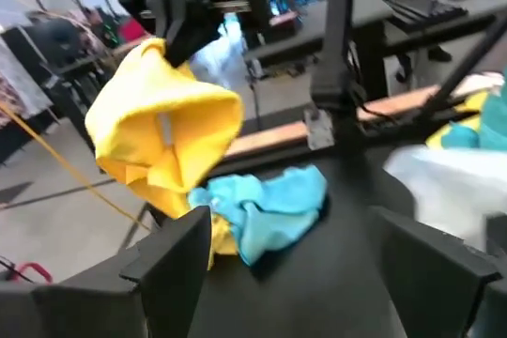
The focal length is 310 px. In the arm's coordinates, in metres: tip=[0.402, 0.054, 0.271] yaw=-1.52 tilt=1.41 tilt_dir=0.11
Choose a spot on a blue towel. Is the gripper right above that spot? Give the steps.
Blue towel: pixel (270, 207)
Where the gripper would land: below the image
Gap right in the image ≈ -0.072 m
Gap up in the image ≈ 0.308 m
Image right, in the arm's axes = (cos(yaw), sin(yaw)) = (cos(-1.52), sin(-1.52)) = (0.051, -0.999)
Image up, in the arm's axes = (-sin(yaw), cos(yaw)) = (0.999, 0.051)
Move = gap right × image right + gap up × image up = -0.072 × (0.051, -0.999) + 0.308 × (0.999, 0.051) = (0.304, 0.088) m
Target = tip + move = (0.402, 0.054) + (0.304, 0.088) = (0.706, 0.142) m
Distance to move = √(0.304² + 0.088²) = 0.316 m
Lined up (within 0.02 m)? 0.316 ≥ 0.02, so no
